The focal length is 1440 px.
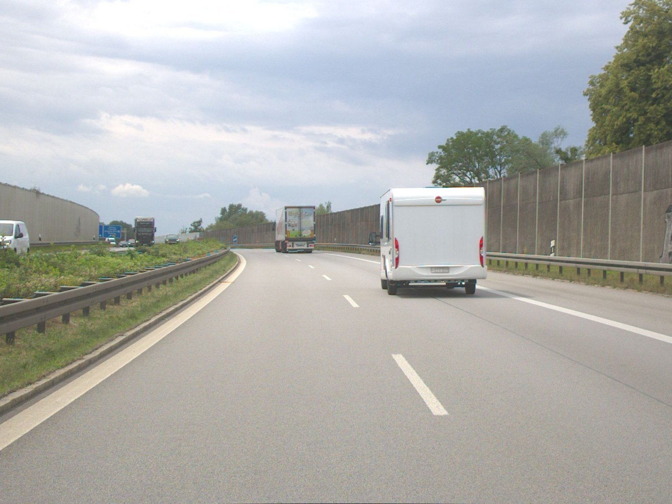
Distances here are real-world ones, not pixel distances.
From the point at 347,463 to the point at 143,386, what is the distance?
5406 millimetres

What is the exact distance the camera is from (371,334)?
21512 millimetres

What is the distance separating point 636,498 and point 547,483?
718 mm

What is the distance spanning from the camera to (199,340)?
20.6 metres

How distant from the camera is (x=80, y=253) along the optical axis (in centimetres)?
2661

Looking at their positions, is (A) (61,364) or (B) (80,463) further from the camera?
(A) (61,364)

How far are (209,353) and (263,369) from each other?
2.39 metres

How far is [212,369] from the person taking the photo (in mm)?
16421

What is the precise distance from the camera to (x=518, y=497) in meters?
8.31

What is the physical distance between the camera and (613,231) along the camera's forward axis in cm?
5078

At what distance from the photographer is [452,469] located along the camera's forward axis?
30.4 ft

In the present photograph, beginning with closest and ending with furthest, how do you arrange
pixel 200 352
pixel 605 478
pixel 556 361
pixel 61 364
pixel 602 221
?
pixel 605 478 < pixel 61 364 < pixel 556 361 < pixel 200 352 < pixel 602 221

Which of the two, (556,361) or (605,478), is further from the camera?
(556,361)

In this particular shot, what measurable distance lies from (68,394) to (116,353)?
467cm

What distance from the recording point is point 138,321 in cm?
2236

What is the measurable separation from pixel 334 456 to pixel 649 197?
37793mm

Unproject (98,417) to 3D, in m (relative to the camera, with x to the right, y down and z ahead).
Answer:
(-1.98, 1.37, 12.02)

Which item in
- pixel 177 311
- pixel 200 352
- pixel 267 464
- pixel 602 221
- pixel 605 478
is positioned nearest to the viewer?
pixel 605 478

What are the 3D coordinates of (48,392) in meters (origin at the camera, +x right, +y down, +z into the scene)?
(-2.73, 1.33, 13.68)

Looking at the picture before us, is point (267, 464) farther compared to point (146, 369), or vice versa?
point (146, 369)

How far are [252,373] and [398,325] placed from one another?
814cm

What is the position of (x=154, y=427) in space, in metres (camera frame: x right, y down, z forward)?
(-1.45, 1.39, 11.48)

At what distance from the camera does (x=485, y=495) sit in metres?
8.38
